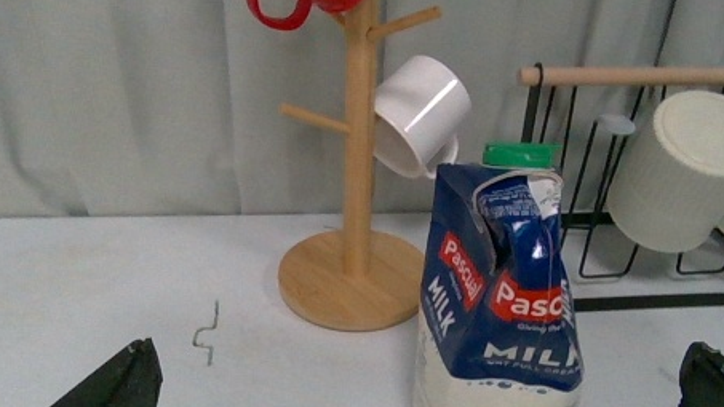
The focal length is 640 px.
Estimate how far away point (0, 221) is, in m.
0.60
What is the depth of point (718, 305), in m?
0.51
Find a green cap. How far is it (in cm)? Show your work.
Position in the image: (515, 155)
Endpoints: (483, 154), (552, 156)
Size in the image = √((552 - 483)² + (156 - 154)²) = 69 px
Physical size ≈ 3.0 cm
Distance = focal length × physical size / size in the image = 640 × 3.0 / 69 = 27.8 cm
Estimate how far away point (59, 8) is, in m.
0.47
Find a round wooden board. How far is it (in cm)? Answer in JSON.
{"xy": [334, 299], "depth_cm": 48.6}
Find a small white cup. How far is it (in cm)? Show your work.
Position in the image: (422, 102)
Endpoints: (402, 176), (434, 59)
Size in the image = √((434 - 402)² + (176 - 59)²) = 121 px
Physical size ≈ 9.0 cm
Distance = focal length × physical size / size in the image = 640 × 9.0 / 121 = 47.6 cm
